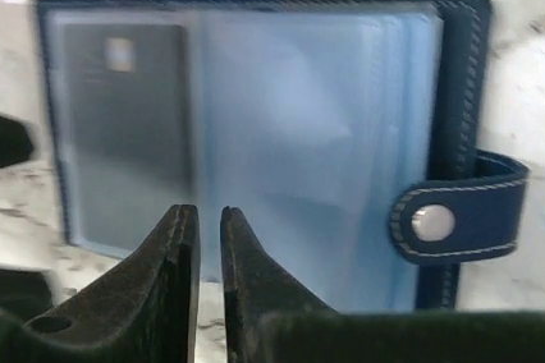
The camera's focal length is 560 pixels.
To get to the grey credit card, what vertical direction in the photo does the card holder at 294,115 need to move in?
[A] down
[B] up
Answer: [B]
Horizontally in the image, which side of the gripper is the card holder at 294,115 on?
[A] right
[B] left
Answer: [A]
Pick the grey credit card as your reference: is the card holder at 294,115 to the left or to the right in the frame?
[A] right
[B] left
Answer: [A]
